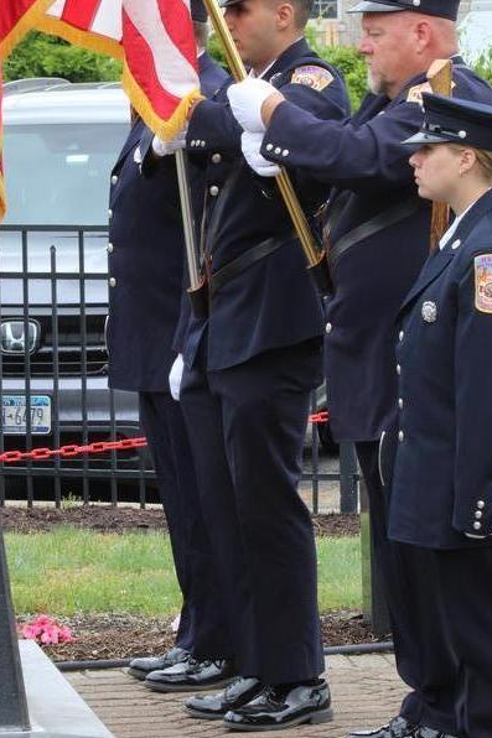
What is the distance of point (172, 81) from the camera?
21.3 ft

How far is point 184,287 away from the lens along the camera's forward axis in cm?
759

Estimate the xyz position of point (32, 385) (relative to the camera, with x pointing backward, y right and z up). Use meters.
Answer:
(-11.38, -1.10, -0.09)

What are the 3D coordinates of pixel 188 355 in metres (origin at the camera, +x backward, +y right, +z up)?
(-7.14, -0.18, 0.04)

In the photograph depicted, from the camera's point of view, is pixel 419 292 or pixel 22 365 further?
pixel 22 365

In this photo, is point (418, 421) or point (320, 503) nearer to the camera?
point (418, 421)

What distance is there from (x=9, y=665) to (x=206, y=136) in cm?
213

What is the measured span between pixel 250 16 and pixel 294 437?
133 centimetres

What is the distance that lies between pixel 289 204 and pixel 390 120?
0.47 meters

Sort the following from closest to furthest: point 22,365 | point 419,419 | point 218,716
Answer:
point 419,419
point 218,716
point 22,365

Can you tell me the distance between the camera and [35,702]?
5368 millimetres

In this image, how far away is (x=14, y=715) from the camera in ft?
16.5

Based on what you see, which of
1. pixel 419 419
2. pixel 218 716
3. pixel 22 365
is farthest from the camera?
pixel 22 365

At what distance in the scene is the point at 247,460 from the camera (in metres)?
6.81

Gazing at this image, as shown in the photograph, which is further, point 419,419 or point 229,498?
point 229,498

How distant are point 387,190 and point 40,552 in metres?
3.87

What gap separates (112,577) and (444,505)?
11.8ft

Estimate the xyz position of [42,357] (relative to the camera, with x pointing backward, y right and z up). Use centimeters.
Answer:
(-1141, -105, 6)

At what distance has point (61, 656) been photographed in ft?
26.2

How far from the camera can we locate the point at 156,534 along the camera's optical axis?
1040 cm

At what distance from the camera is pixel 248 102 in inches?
251

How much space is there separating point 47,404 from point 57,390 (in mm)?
157

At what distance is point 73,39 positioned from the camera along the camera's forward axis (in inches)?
257
